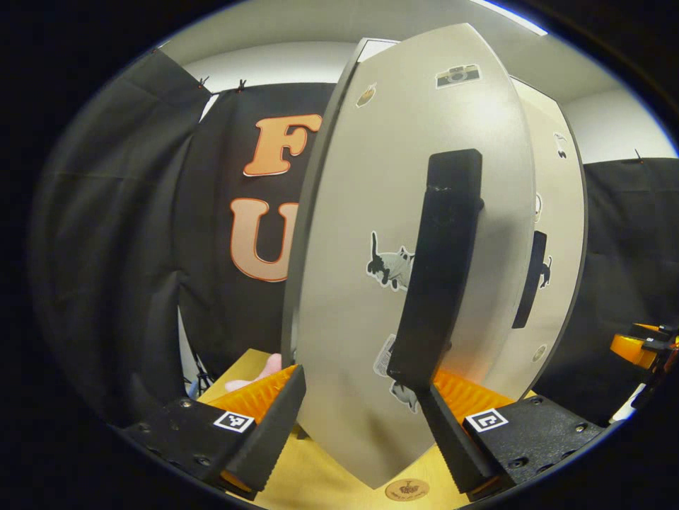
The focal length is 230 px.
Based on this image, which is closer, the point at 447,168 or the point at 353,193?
the point at 447,168

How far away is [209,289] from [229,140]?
0.647 metres

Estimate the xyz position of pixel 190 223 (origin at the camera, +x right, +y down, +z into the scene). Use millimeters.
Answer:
(-532, -128, 674)

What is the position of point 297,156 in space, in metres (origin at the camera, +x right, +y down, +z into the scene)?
(-0.157, -0.396, 0.733)

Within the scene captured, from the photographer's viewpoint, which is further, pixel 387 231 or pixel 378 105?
pixel 378 105

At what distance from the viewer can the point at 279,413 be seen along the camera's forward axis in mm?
86

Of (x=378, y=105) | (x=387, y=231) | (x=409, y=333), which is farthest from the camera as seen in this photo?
(x=378, y=105)

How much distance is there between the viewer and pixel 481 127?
10.4cm

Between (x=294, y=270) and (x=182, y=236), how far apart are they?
647 millimetres

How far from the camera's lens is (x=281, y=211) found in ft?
2.405

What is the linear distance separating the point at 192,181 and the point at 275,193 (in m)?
0.346

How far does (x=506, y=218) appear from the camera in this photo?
0.095 m

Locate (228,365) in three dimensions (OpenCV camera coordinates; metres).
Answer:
(-0.442, 0.475, 0.703)

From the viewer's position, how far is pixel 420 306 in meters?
0.108

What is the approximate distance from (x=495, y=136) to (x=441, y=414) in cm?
17.9

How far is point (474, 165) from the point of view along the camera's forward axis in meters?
0.087

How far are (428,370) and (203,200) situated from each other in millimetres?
859

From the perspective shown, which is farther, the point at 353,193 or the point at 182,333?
the point at 182,333

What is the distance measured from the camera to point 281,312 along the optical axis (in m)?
0.752

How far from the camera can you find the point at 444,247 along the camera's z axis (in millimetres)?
99

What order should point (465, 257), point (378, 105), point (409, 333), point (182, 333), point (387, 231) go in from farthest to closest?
1. point (182, 333)
2. point (378, 105)
3. point (387, 231)
4. point (409, 333)
5. point (465, 257)

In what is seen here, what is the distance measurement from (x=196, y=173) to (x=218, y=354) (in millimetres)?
774

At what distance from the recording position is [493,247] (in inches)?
3.95
